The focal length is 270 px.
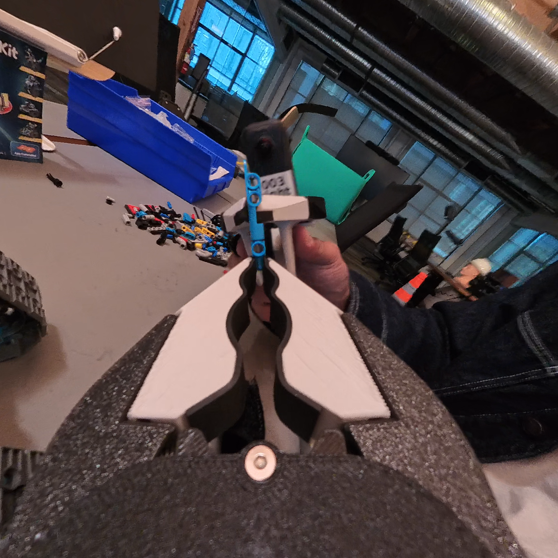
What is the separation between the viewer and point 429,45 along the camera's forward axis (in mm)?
4041

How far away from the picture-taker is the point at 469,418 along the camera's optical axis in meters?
0.316

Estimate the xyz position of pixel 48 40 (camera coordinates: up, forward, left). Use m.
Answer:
(0.264, 0.295, 0.258)

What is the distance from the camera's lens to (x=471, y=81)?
13.532 ft

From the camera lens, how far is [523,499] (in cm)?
25.0

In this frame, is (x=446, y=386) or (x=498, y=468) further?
(x=446, y=386)

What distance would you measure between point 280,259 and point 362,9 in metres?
5.751

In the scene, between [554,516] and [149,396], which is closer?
[149,396]

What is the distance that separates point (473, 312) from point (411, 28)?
523.0 cm

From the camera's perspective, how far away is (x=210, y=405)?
64mm

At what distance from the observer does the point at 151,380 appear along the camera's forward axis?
0.069 m

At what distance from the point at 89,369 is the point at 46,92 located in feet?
4.461

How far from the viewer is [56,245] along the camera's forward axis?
0.817 feet

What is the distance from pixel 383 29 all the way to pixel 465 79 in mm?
1416

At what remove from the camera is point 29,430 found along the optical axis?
0.136 meters

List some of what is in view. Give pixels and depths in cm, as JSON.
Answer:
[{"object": "glossy blue plastic beam", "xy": [252, 205], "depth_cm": 13.6}, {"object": "sleeve", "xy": [465, 341], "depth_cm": 37.4}, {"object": "tabletop", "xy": [87, 278], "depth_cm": 24.0}, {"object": "bin", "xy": [147, 145], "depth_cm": 49.2}]

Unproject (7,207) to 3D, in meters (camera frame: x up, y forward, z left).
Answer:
(0.069, 0.253, 0.268)

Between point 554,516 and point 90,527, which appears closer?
point 90,527
